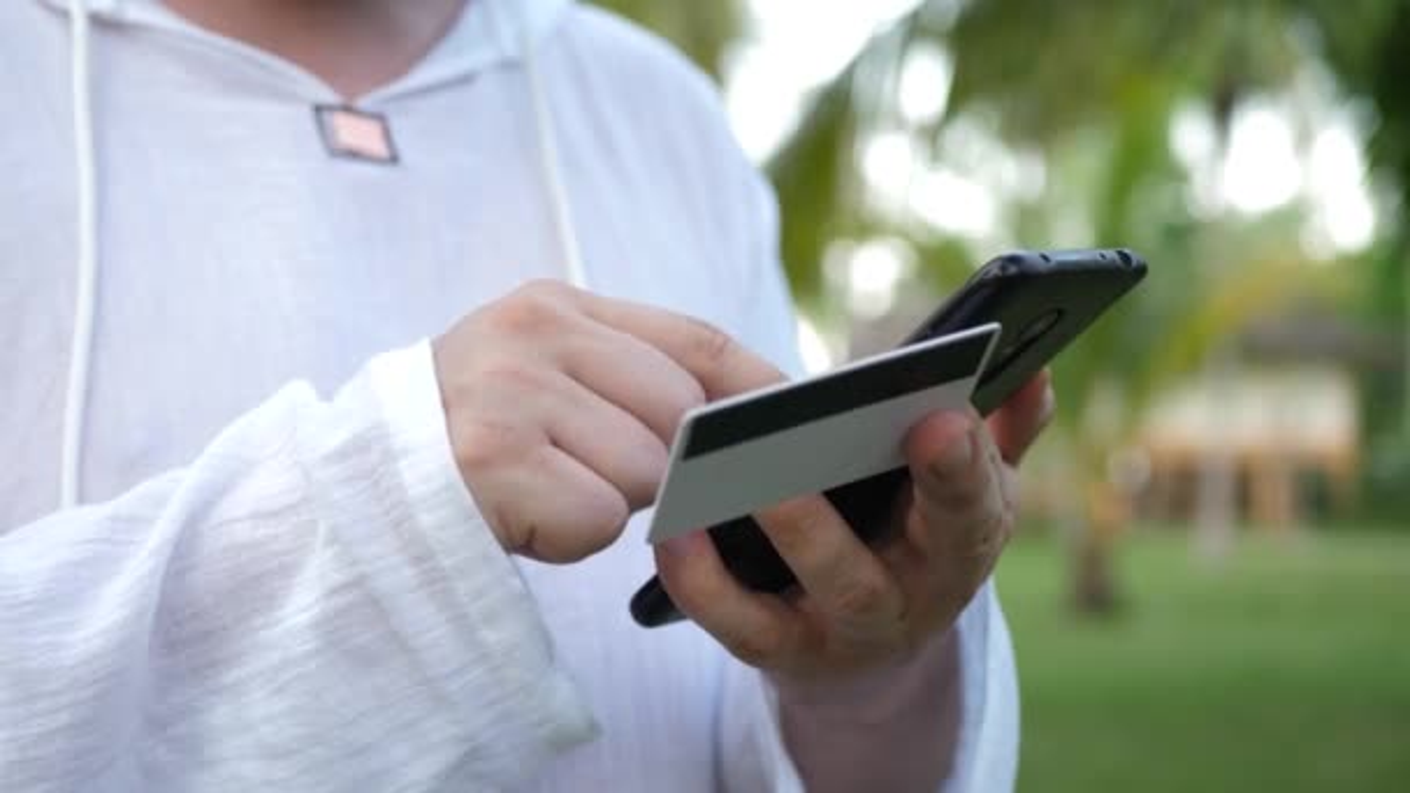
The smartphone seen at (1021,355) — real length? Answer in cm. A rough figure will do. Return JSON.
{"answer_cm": 16}

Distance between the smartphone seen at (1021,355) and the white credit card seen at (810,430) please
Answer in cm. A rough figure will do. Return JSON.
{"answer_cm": 13}

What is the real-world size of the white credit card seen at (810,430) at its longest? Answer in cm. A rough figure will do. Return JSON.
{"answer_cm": 9}

